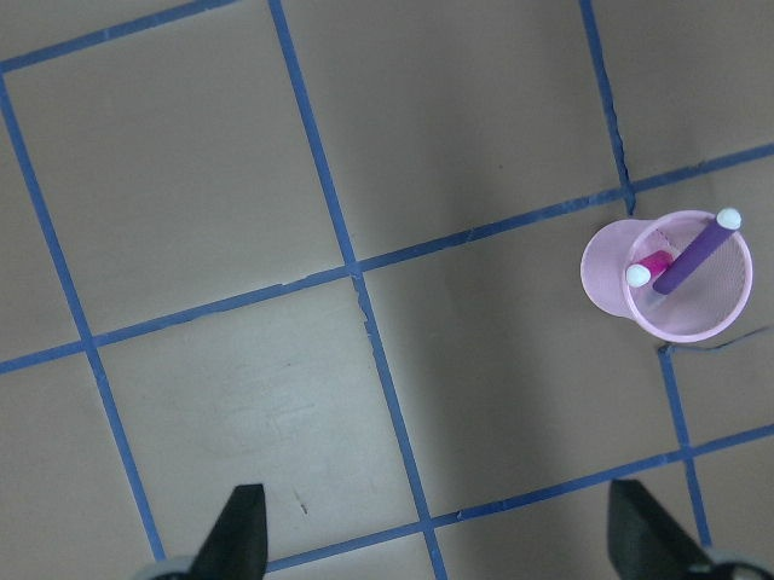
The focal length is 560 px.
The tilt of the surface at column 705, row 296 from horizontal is 87°.
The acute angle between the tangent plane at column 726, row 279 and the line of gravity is 5°.
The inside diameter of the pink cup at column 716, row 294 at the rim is 8.3 centimetres.
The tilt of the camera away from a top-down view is 6°.
